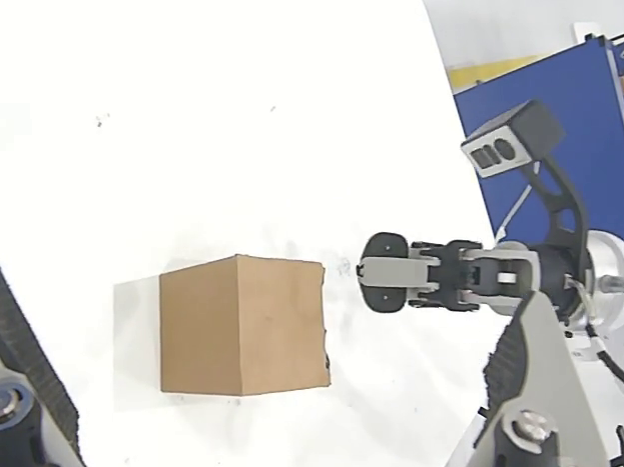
- Judging by the image, how wide do you think the carton is? [cm] Reply in plain English.
- Measured across, the carton comes to 11 cm.
- What's the z-distance of the carton from the camera? [cm] Reply in plain English.
- The camera sees the carton at a depth of 28 cm.
